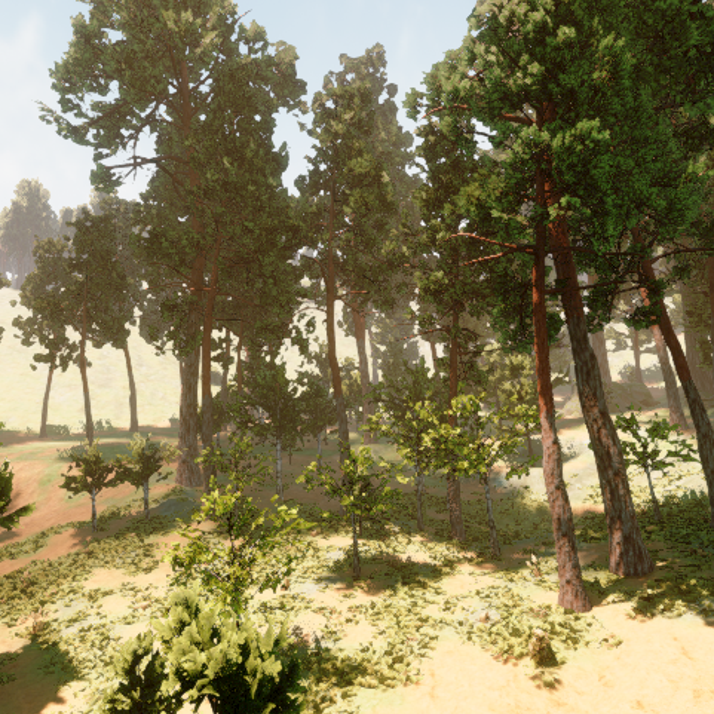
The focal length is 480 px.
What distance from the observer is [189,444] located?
37.0 m

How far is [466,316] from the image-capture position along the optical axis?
188ft

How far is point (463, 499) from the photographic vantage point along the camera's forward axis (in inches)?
1369

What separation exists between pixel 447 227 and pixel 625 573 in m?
17.7

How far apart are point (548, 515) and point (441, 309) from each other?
632 inches

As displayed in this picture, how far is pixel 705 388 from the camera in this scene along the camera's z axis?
150ft

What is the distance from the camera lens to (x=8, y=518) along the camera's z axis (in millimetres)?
14052

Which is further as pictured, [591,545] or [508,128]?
[591,545]

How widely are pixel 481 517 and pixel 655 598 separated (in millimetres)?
17362

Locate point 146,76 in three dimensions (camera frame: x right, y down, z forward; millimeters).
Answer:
(-15929, -21227, 33415)

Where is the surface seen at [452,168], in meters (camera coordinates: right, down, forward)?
(5.30, -10.74, 26.48)

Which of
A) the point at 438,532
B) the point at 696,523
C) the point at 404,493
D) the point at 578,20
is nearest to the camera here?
the point at 578,20

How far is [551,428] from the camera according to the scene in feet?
53.8

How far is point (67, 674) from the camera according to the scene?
1461 cm

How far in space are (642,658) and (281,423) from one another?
24.4 m

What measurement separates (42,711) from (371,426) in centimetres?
1920

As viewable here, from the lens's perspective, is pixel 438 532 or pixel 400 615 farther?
pixel 438 532

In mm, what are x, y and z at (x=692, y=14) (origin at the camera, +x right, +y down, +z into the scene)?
(10960, -11307, 15510)

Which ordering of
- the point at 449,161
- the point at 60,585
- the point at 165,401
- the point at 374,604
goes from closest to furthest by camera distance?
the point at 374,604 < the point at 60,585 < the point at 449,161 < the point at 165,401

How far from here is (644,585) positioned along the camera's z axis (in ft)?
54.4

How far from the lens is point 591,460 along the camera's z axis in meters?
36.1

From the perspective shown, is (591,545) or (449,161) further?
(449,161)

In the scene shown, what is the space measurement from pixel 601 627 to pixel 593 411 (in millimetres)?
6830
